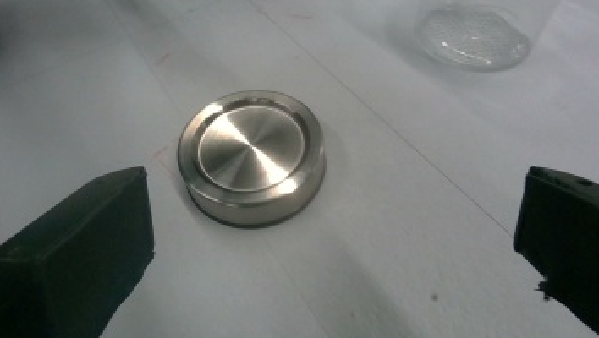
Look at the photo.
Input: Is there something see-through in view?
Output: Yes, at the top right.
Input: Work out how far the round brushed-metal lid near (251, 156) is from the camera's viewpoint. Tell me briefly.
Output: 17.5 cm.
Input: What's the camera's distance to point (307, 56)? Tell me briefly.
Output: Looks like 24.0 cm.
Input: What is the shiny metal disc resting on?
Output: The shiny metal disc is resting on a white surface.
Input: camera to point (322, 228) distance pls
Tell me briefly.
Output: Maybe 17.3 cm.
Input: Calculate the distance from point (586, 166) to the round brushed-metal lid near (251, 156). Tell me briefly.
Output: About 16.7 cm apart.
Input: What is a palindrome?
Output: A palindrome is a word or phrase that reads the same forwards and backwards.
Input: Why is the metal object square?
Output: It isn't; it's round.
